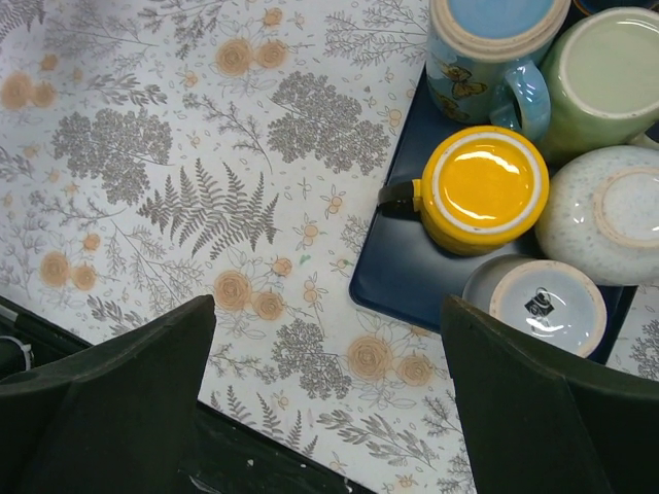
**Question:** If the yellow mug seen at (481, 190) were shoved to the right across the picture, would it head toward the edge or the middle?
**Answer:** the edge

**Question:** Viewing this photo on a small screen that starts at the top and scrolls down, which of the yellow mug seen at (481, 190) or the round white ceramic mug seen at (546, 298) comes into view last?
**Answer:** the round white ceramic mug

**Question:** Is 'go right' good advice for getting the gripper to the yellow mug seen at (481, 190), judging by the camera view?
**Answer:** yes

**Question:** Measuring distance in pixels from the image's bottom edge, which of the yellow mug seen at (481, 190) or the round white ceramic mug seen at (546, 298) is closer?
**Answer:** the round white ceramic mug

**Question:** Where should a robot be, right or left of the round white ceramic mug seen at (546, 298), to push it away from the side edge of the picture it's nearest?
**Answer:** right

